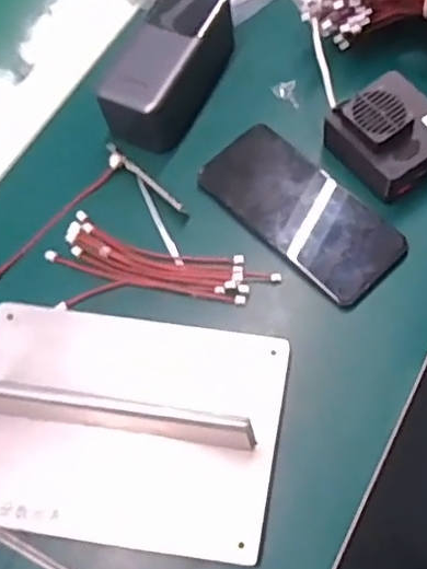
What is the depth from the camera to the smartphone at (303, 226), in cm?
46.5
